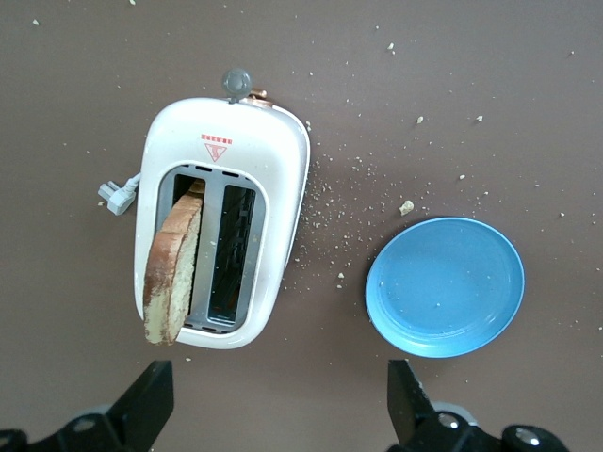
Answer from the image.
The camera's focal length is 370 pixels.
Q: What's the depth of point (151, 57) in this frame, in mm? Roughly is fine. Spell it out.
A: Four hundred nine millimetres
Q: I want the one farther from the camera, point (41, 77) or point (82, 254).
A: Point (82, 254)
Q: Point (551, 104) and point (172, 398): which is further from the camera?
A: Point (551, 104)
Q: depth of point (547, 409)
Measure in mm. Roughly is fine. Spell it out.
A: Five hundred thirty-seven millimetres
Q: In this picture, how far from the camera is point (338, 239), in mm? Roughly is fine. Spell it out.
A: Four hundred sixty-eight millimetres
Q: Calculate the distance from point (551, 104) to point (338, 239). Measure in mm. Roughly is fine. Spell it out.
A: Two hundred eighty-seven millimetres
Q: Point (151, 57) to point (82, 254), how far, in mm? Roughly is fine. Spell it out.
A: Two hundred seventy-three millimetres
